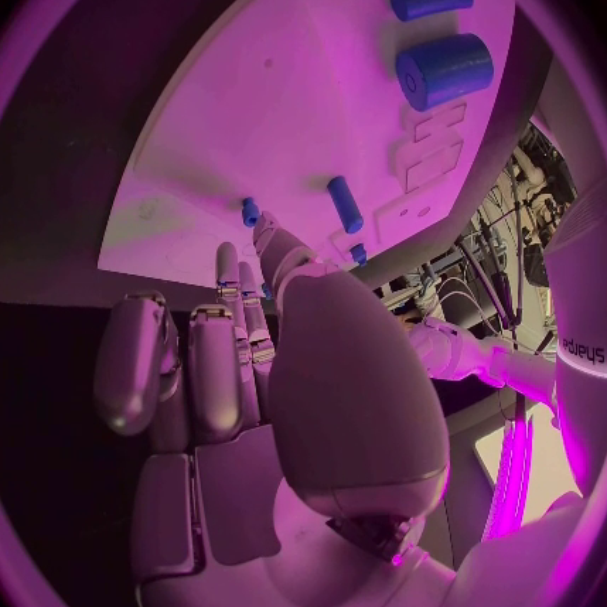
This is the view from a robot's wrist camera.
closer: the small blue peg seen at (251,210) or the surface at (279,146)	the surface at (279,146)
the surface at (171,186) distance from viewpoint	99 mm
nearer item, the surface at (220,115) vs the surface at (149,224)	the surface at (220,115)
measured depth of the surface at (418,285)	1445 mm
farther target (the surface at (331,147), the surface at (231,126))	the surface at (331,147)
